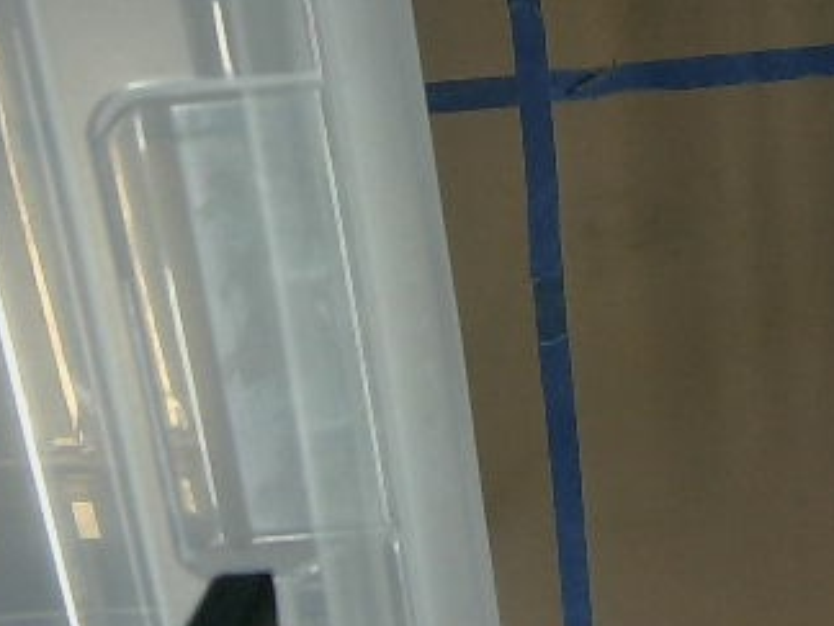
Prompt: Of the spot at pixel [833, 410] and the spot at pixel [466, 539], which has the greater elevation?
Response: spot at pixel [466, 539]

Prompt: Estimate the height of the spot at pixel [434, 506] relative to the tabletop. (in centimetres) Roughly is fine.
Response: 17

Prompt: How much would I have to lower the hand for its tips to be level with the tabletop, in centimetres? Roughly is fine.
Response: 23

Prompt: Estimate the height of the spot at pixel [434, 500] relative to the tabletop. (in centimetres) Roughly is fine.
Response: 17

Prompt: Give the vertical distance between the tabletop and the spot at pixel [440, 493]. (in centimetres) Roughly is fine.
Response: 17

